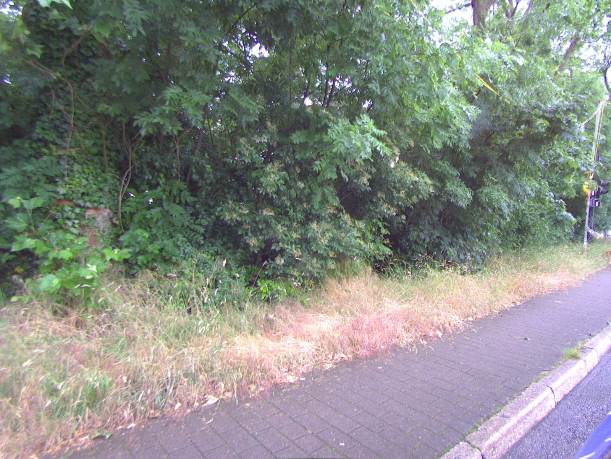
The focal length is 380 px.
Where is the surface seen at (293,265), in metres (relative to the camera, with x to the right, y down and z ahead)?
(-0.16, 0.46, 5.03)

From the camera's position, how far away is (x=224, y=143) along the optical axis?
15.6 feet

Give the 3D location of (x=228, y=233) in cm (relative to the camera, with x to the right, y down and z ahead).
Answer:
(-101, 4, 500)

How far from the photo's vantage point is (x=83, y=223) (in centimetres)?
397

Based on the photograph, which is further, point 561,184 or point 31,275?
point 561,184

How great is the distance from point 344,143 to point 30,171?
9.57ft

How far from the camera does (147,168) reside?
427cm

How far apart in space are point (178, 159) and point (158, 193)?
47 cm

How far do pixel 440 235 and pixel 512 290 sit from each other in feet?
6.38

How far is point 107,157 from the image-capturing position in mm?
4179

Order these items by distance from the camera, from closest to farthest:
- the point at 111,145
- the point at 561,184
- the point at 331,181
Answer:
the point at 111,145
the point at 331,181
the point at 561,184

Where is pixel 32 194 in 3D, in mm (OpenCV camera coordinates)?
(-2637, -322, 3743)

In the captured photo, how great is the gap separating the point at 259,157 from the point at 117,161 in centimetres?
163

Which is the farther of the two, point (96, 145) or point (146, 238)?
point (146, 238)

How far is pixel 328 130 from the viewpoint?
3753mm

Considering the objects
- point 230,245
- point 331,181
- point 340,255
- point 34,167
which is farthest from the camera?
point 340,255

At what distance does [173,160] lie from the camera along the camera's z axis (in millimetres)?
4309

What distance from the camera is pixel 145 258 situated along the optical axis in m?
4.21

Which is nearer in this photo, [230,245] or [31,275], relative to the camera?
[31,275]

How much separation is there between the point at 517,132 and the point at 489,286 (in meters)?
2.92

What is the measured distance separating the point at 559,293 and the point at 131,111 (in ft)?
27.0

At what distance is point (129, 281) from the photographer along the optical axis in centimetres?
420

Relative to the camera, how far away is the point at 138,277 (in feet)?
13.8
